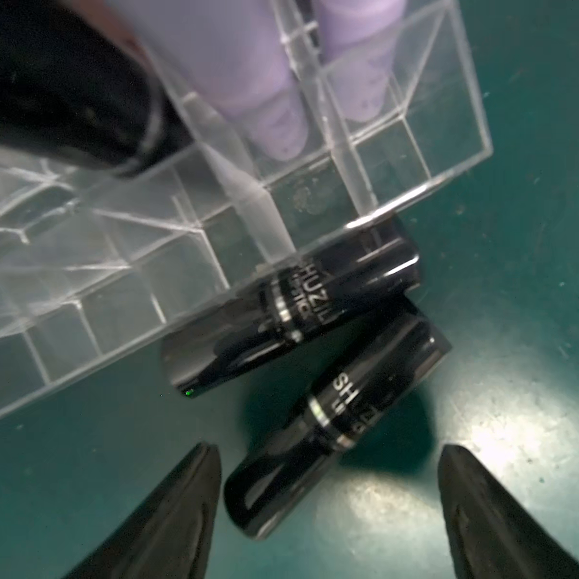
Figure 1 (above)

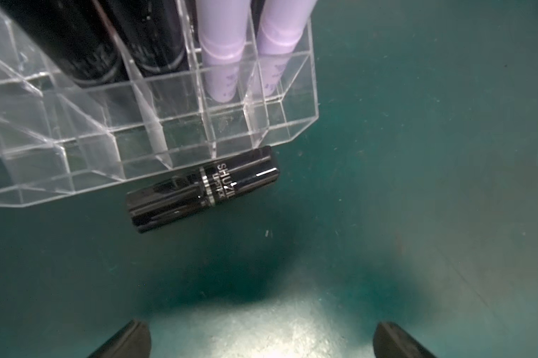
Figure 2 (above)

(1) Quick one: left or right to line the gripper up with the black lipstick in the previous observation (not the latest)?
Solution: Right
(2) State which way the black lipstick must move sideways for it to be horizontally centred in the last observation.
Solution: Right
